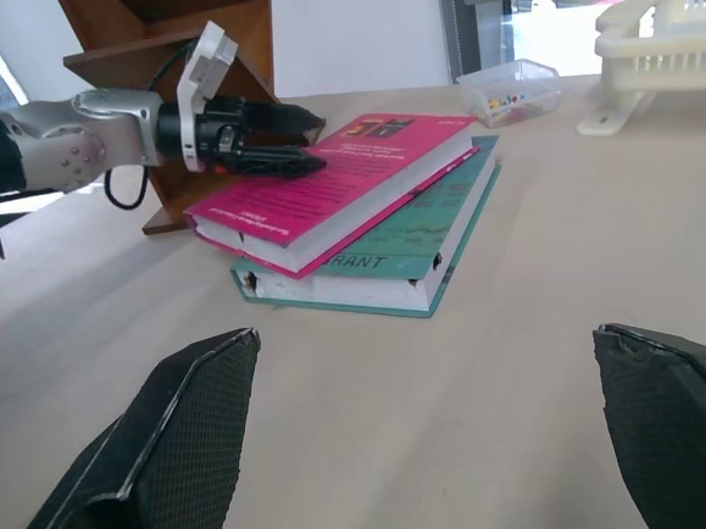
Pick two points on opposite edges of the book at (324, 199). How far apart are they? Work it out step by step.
True size ~ 23.8 cm
Opposite edges: (229, 250), (469, 124)
Apparent size = sqrt((469 - 229)**2 + (250 - 124)**2) = 271 px
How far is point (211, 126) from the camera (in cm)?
38.2
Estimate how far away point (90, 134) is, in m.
0.36
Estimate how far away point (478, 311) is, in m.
0.32
